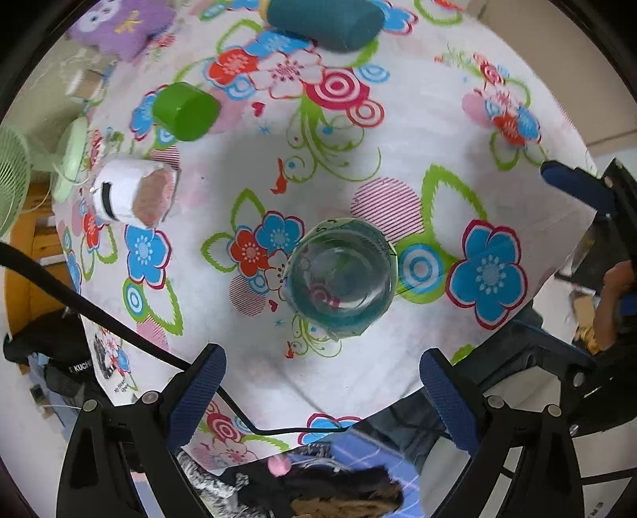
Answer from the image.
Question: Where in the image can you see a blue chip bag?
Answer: I can't tell, because I don't see any blue chip bag.

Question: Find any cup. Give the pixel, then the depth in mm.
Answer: (341, 277), 119mm

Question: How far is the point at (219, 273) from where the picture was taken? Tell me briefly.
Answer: The camera sees the point at (219, 273) at a depth of 205mm.

